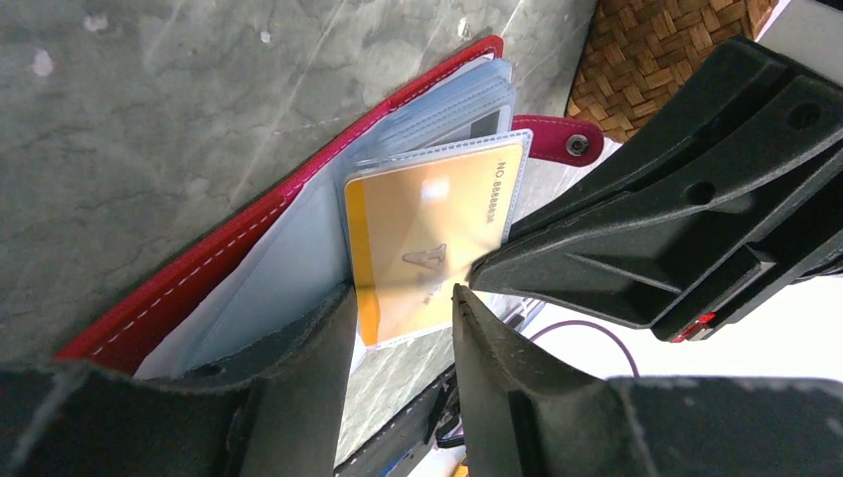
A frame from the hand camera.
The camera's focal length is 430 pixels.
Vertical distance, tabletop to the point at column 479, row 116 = 1.9 centimeters
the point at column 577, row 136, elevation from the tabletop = 3.3 centimeters
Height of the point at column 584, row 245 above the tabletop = 6.1 centimeters
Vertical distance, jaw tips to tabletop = 1.8 centimeters
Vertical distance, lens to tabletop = 7.5 centimeters
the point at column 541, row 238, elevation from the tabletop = 4.8 centimeters
